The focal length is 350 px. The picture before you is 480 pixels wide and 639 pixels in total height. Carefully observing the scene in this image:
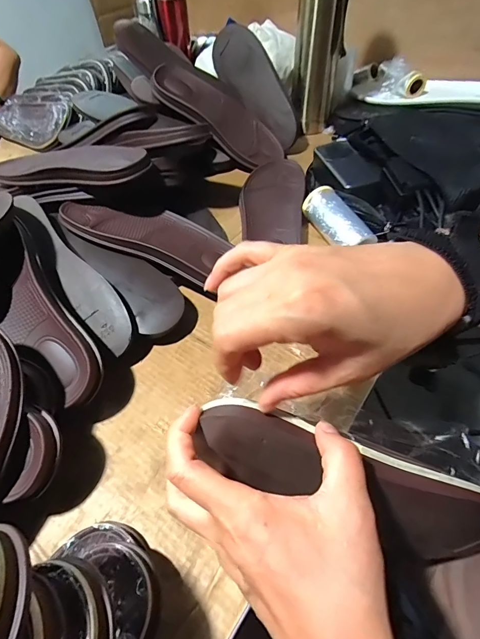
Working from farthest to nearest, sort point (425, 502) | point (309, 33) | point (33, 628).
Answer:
1. point (309, 33)
2. point (425, 502)
3. point (33, 628)

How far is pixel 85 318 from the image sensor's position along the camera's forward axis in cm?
37.1

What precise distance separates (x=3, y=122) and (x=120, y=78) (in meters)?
0.316

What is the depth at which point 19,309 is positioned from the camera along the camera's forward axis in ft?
1.113

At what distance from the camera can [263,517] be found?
18.4cm

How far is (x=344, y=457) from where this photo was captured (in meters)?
0.204

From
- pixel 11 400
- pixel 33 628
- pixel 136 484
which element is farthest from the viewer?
pixel 136 484

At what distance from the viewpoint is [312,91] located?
66.8cm

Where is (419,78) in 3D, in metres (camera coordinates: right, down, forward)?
(0.326, -0.445, 0.675)

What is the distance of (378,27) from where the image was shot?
73.1 centimetres

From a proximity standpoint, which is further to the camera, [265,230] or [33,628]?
[265,230]

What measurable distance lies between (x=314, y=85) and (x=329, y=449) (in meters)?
0.686

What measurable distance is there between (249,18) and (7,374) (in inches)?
40.43

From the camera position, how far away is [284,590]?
172 millimetres

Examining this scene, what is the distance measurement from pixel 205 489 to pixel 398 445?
140 mm

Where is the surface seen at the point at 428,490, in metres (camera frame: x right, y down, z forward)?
(0.119, 0.110, 0.239)

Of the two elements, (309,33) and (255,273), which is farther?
(309,33)

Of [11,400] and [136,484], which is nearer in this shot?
[11,400]

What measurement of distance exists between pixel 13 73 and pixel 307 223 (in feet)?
2.992

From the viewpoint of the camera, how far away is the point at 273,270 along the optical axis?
187mm

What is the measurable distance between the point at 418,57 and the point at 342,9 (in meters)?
0.239

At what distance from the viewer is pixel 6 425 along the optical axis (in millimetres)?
265

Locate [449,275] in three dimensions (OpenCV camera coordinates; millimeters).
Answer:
(102, -22, 183)
